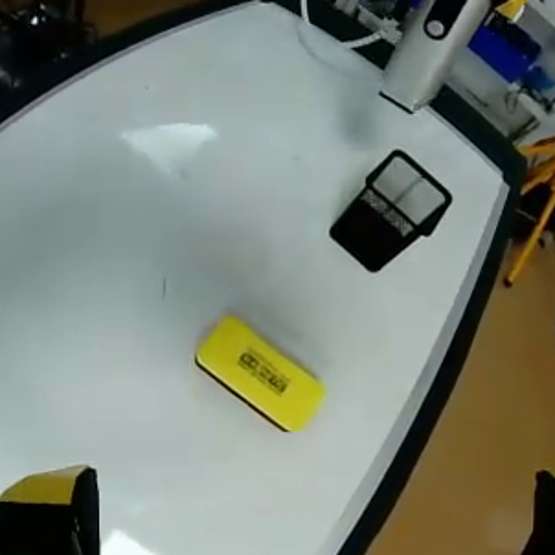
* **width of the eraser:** 5 cm
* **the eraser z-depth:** 31 cm
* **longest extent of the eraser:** 12 cm
